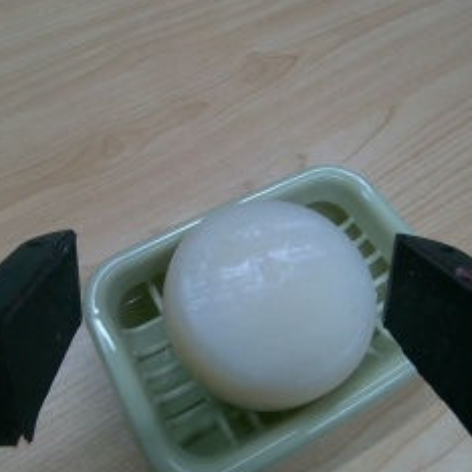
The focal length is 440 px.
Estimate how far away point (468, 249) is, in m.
0.196
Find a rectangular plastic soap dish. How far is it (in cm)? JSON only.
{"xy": [202, 436], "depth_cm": 14.0}
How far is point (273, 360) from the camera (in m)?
0.123
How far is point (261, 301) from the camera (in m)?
0.129
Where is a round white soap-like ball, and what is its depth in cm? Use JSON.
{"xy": [271, 297], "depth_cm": 12.9}
